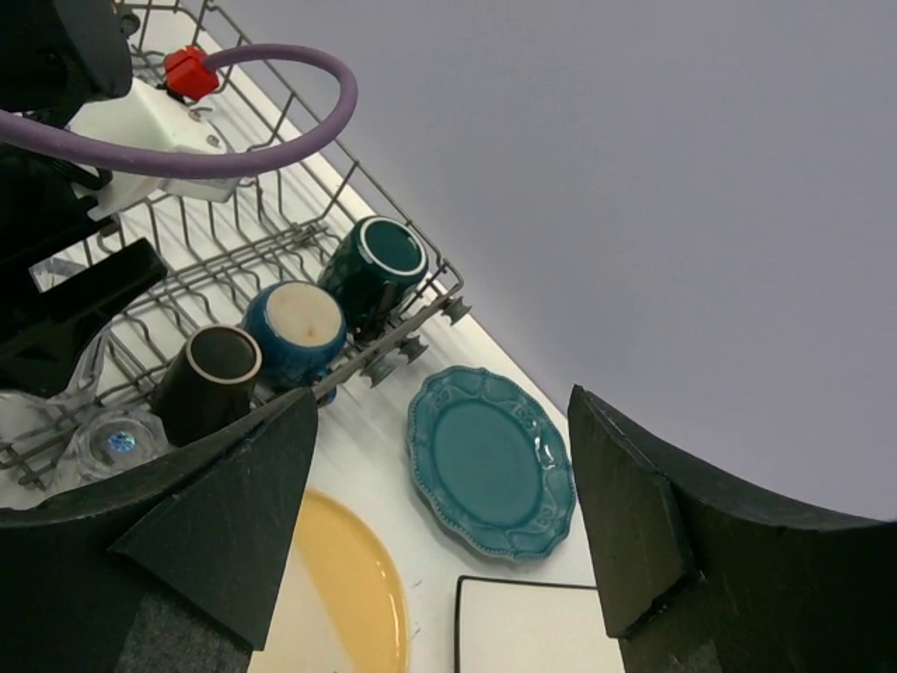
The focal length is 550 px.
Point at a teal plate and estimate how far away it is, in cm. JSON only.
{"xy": [491, 466], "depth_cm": 55.9}
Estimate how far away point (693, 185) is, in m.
0.50
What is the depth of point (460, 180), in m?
0.61
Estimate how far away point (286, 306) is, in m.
0.45
